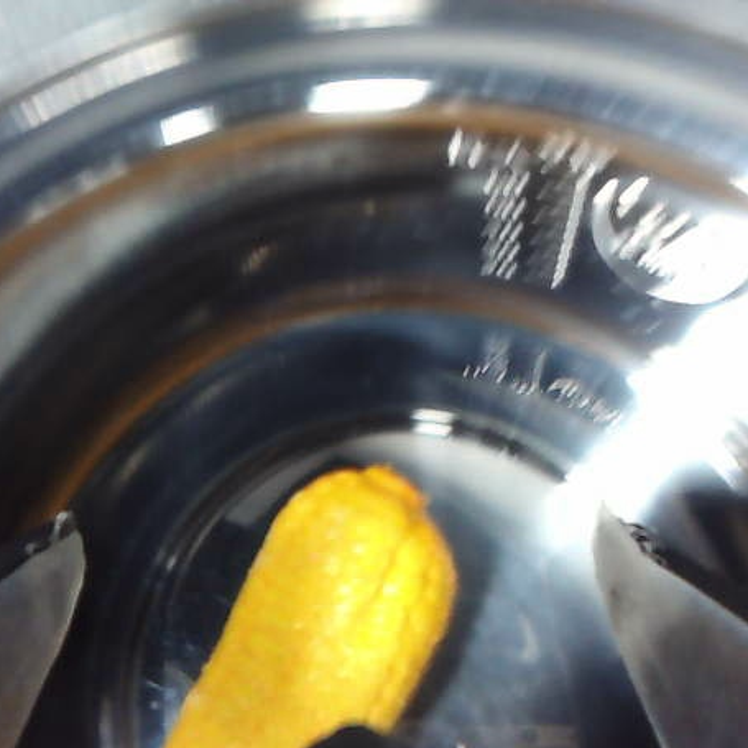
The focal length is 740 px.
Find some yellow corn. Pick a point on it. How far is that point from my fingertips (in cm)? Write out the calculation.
Where the fingertips would meet: pixel (343, 535), depth ≈ 13.4 cm
Yellow corn: pixel (323, 643), depth ≈ 14.0 cm
Ahead = object depth − fingertip depth = 14.0 − 13.4 = 0.6 cm
Right of the fingertips ≈ -0.4 cm
Down from the fingertips ≈ 2.2 cm
Total distance = √(ahead² + right² + down²) = √(0.6² + (-0.4)² + 2.2²) = 2.3 cm
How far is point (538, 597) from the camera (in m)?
0.194
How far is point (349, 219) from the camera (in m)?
0.154
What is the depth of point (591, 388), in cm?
17.4
